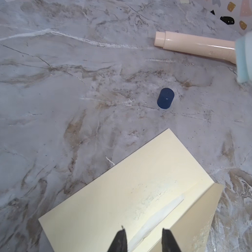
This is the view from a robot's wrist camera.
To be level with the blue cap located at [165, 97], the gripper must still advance 0.223m.
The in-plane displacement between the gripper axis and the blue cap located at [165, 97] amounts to 0.039m to the right and 0.033m up.
